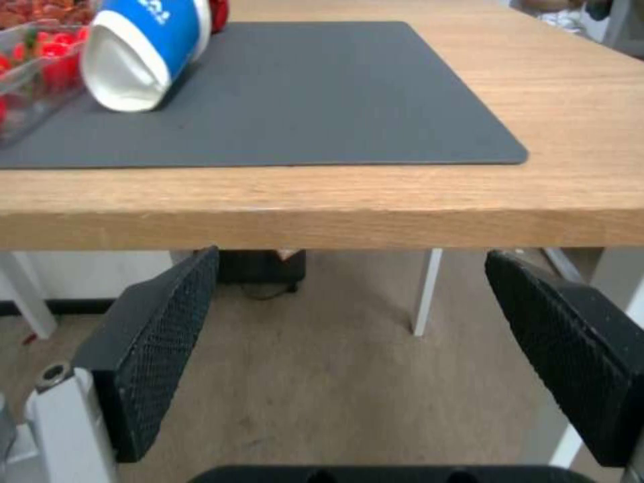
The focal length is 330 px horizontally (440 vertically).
distance from camera to pixel 137,447? Answer: 71 mm from the camera.
distance from camera to pixel 559,297? Answer: 88 mm from the camera.
distance from camera to pixel 509,66? Answer: 345 mm from the camera.
